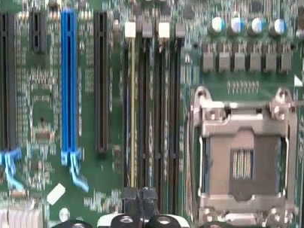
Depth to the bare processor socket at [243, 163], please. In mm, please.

Approximately 211 millimeters

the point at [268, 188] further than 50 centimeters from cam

No

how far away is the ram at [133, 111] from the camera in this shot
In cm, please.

Approximately 19.7 centimeters

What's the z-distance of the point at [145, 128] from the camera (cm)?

Approximately 20.0 centimeters

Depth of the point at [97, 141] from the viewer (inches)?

Approximately 7.6 inches

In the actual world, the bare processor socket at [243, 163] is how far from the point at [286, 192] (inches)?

Approximately 1.5 inches

